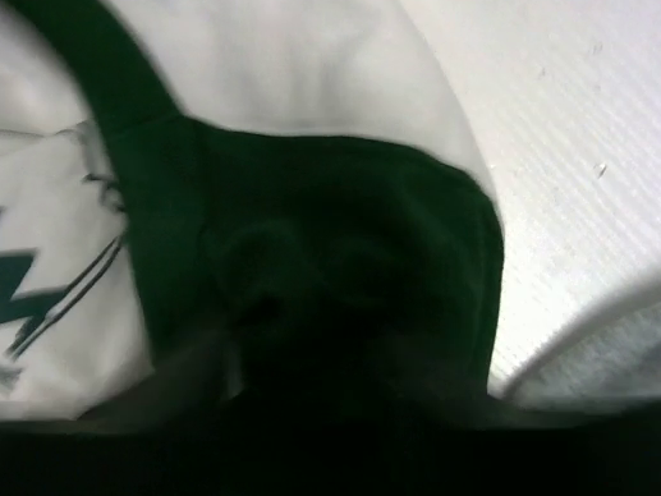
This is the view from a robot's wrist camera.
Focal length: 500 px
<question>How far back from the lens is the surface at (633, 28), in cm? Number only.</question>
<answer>17.0</answer>
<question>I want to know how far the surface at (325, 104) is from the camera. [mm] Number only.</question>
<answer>174</answer>
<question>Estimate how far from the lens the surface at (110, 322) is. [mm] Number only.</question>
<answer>147</answer>
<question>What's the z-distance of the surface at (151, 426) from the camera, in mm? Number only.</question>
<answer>65</answer>
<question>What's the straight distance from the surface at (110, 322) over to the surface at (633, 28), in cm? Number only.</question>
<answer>19.4</answer>
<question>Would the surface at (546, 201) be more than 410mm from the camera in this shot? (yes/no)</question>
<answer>No</answer>
